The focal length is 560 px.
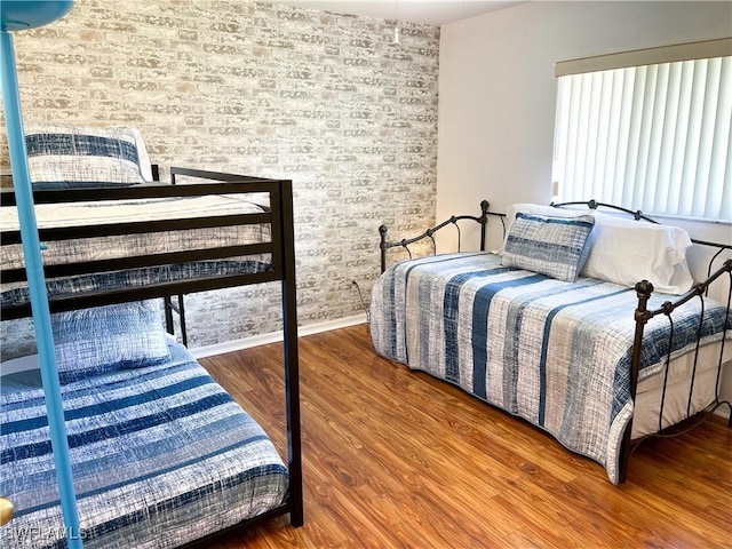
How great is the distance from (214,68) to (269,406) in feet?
6.45

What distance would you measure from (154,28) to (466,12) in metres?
1.94

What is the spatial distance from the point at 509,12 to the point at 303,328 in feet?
8.15

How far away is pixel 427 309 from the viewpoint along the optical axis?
3.18 m

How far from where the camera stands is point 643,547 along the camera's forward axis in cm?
189

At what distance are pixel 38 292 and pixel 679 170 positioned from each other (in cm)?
294

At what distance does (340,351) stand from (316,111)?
158 cm

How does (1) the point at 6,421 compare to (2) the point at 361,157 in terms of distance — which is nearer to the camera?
(1) the point at 6,421

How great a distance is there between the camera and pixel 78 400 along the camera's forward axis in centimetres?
220

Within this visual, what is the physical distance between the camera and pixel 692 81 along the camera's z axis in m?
2.75

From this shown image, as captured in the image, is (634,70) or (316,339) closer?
(634,70)

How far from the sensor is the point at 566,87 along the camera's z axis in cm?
337

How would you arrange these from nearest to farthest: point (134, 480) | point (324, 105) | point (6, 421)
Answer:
point (134, 480) → point (6, 421) → point (324, 105)

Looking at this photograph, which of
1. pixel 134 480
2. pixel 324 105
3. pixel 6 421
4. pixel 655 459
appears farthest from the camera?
pixel 324 105

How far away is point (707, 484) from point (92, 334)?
8.62ft

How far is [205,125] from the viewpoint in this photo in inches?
130

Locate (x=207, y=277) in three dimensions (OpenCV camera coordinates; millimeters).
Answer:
(-496, 9, 1756)

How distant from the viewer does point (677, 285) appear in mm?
2770

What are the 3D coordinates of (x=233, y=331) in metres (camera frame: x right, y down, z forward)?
(-0.86, 0.37, 3.66)

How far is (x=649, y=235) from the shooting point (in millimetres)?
2754

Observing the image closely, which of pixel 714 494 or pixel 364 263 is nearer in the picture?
pixel 714 494

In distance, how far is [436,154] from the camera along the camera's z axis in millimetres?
4309

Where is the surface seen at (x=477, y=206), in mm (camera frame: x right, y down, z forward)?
(802, -489, 4035)
